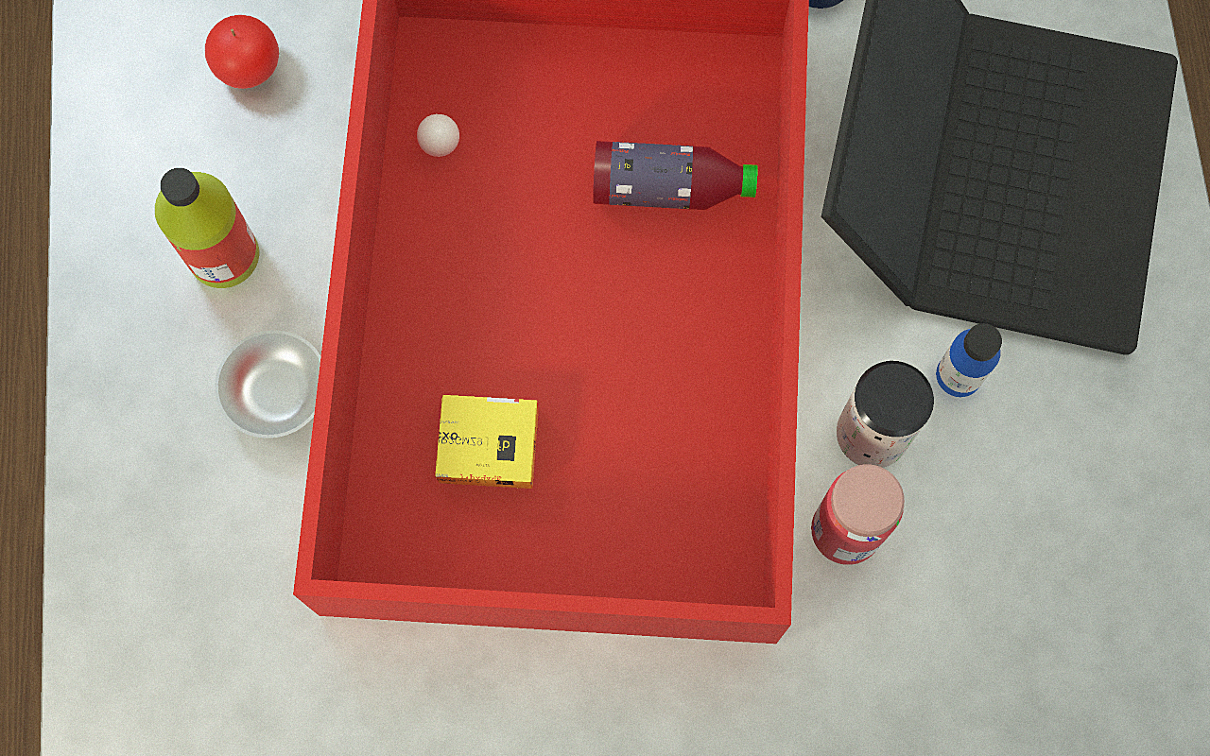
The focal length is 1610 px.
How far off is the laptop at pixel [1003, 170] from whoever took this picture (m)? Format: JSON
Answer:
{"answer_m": 1.51}
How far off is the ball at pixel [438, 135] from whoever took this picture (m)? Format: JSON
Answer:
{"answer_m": 1.49}
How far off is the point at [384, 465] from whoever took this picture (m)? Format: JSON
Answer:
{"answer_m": 1.44}
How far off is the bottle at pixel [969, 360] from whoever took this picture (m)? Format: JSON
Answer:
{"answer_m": 1.38}
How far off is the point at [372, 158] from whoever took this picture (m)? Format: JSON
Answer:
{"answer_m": 1.47}
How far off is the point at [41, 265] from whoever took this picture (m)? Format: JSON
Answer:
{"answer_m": 2.42}
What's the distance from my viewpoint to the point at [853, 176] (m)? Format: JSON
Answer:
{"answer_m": 1.36}
